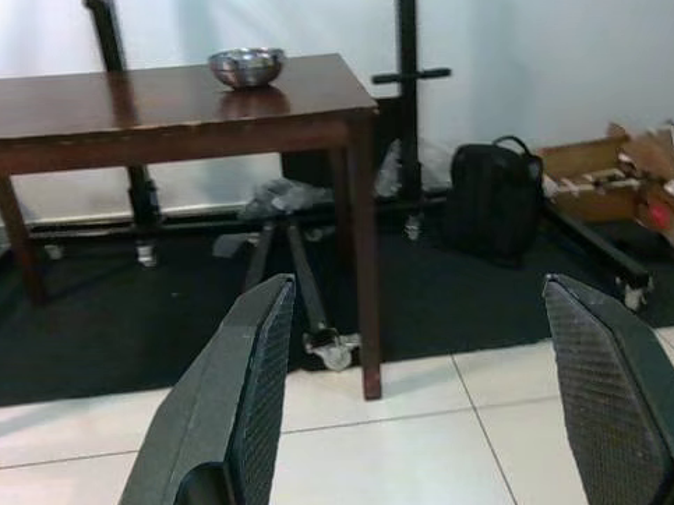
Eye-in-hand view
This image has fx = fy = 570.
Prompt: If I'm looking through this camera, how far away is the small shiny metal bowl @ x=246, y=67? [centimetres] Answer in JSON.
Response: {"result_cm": 104}

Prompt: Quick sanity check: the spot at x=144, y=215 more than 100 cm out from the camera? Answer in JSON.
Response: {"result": true}

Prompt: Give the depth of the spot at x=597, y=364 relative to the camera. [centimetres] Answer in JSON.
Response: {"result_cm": 9}

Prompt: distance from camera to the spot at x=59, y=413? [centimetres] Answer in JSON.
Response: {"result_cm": 120}

